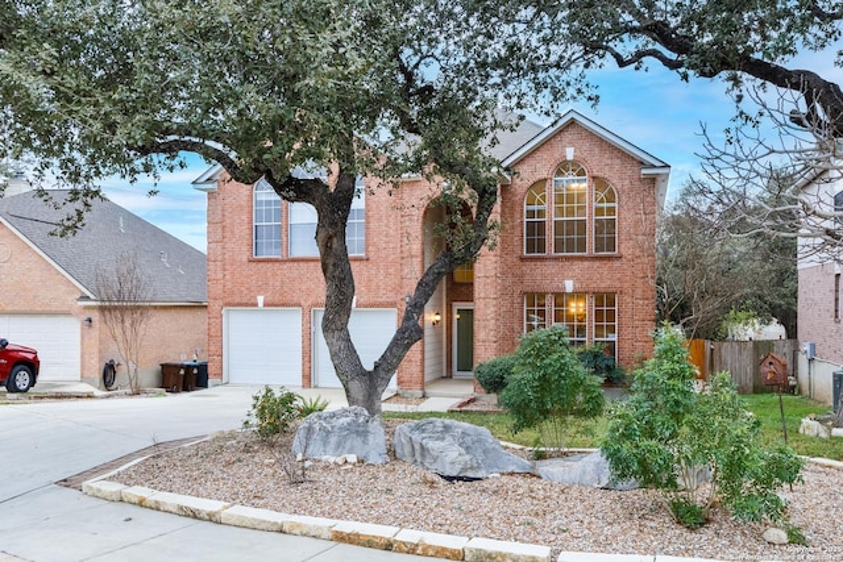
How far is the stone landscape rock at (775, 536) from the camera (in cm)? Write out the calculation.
Opposite edges: (762, 535), (788, 537)
Physical size ≈ 18.7 cm
Size in pixels = sqrt((788 - 762)^2 + (537 - 535)^2) = 26 px
Focal length ≈ 680 px
Depth = focal length * physical size / size in pixels = 680 * 18.7 / 26 = 489.1 cm
